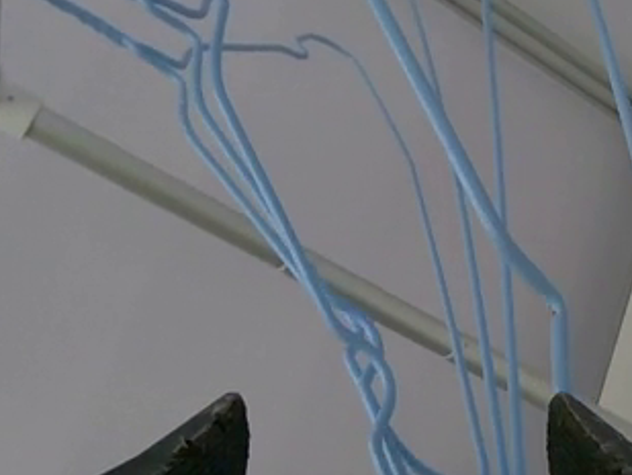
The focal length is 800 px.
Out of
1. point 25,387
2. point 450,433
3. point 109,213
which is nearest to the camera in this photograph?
point 25,387

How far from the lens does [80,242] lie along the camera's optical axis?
73.5cm

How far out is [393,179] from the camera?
0.832 meters

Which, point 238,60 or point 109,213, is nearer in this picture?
point 109,213

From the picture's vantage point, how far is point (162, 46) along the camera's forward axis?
78.8cm

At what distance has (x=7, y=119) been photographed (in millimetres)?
464

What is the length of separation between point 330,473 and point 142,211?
30.0 centimetres

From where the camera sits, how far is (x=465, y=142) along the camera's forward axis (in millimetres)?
864

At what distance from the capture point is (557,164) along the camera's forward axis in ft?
2.933

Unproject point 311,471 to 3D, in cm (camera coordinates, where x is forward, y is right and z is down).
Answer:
(75.3, -0.4, 22.2)

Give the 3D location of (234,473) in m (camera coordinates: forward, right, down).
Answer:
(0.134, -0.014, 0.039)

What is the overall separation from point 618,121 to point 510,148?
160 mm

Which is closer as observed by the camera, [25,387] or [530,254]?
[25,387]

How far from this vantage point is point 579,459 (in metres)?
0.116

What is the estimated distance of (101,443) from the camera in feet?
2.319

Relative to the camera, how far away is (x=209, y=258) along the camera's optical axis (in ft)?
2.505

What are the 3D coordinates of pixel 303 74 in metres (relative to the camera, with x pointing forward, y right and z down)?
(0.822, -0.010, -0.161)

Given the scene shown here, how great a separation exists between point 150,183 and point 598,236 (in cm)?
59.1

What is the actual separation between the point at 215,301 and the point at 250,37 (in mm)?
262

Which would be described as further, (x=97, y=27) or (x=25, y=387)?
(x=97, y=27)

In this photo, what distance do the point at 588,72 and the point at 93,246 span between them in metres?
0.572

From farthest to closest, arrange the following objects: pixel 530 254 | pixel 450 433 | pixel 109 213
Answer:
pixel 530 254
pixel 450 433
pixel 109 213

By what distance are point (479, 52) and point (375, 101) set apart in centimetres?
14.4
